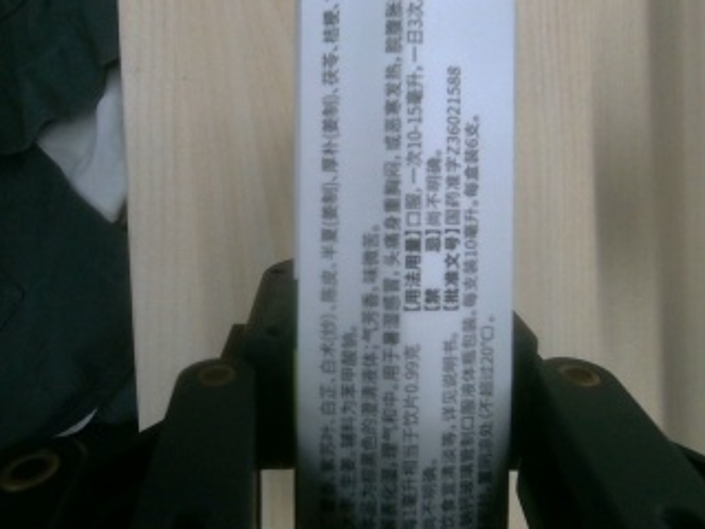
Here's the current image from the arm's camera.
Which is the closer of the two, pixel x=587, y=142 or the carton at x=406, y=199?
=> the carton at x=406, y=199
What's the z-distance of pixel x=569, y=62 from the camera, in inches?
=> 6.6 in
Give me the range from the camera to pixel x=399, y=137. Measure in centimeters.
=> 6.7 cm
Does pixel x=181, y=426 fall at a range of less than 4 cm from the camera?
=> no
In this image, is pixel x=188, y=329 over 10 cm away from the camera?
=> yes
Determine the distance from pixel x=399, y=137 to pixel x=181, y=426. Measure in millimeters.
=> 48 mm
